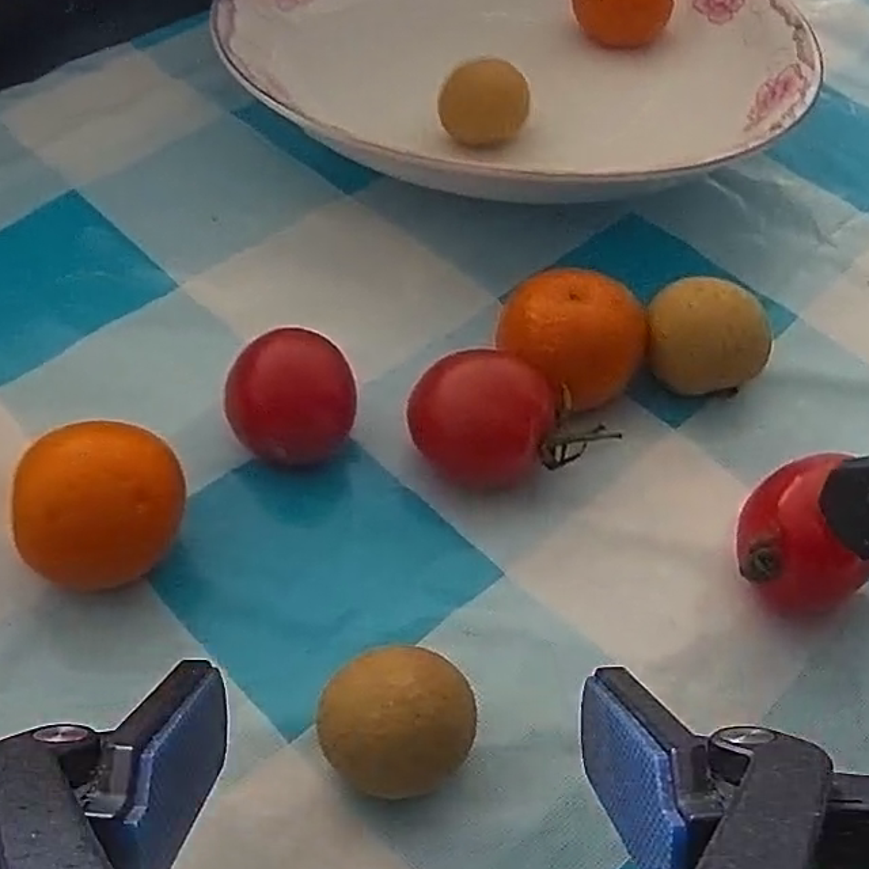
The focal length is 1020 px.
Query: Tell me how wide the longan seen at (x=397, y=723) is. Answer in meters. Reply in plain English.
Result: The longan seen at (x=397, y=723) has a width of 0.03m.
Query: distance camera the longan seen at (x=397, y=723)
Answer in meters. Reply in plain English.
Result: The estimated depth of the longan seen at (x=397, y=723) from the camera is 0.16m.
